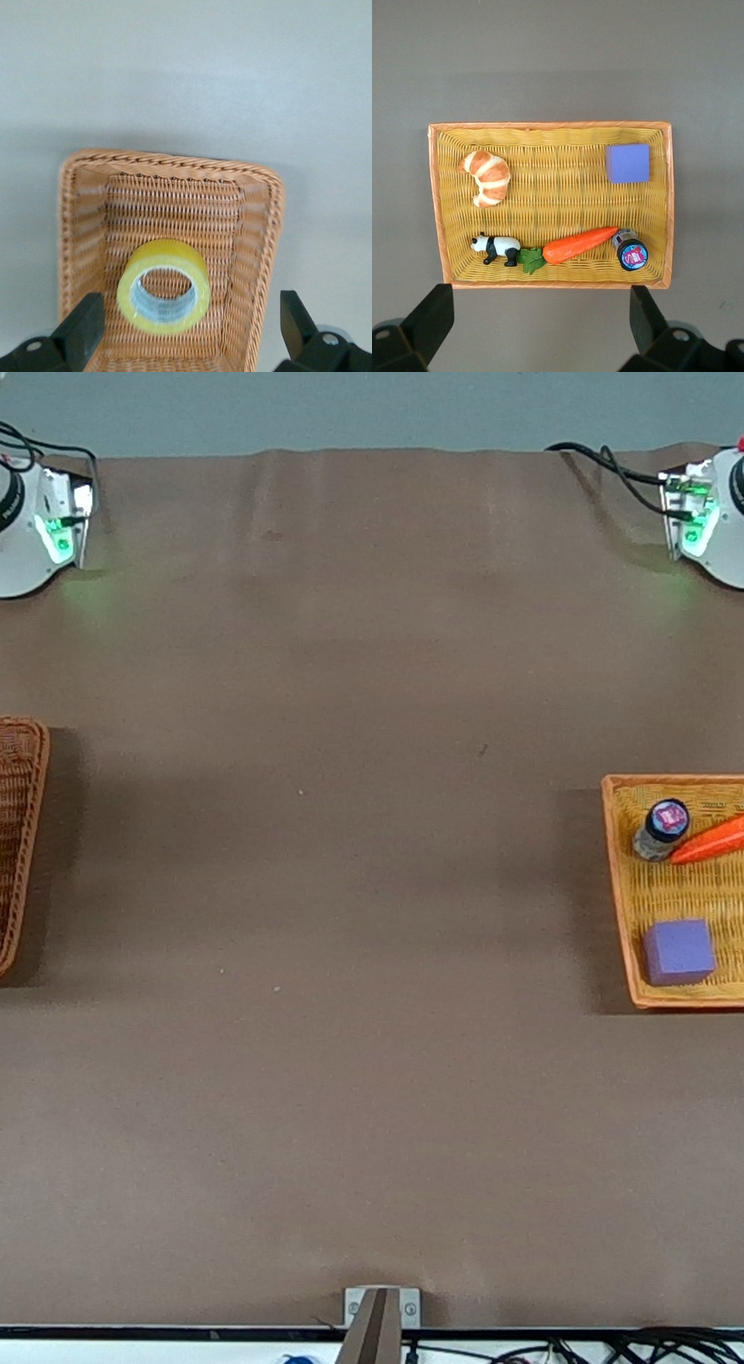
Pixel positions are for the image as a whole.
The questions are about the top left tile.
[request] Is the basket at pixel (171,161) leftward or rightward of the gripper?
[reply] Confirmed: left.
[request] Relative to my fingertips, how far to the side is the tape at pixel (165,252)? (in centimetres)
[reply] My estimate is 4.3 cm left.
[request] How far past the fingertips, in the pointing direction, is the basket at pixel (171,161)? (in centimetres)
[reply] Approximately 16.4 cm.
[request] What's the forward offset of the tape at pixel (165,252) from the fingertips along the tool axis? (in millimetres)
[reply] 196 mm.
